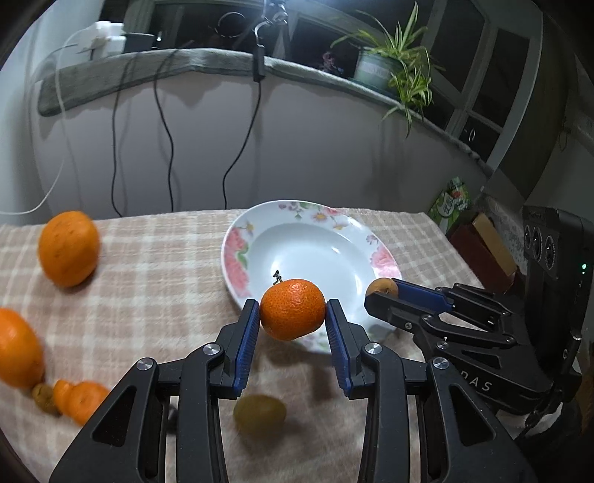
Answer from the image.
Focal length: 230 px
Operator: is the small orange mandarin more than 0.023 m across
Robot: yep
Operator: If a person carried the yellow-green fruit near (259, 414) to the flowered white plate near (237, 256), would they be moving it farther from the camera or closer to the camera?
Robot: farther
Operator: From the small orange mandarin, is the yellow-green fruit near (259, 414) down or up in the frame?
Robot: down
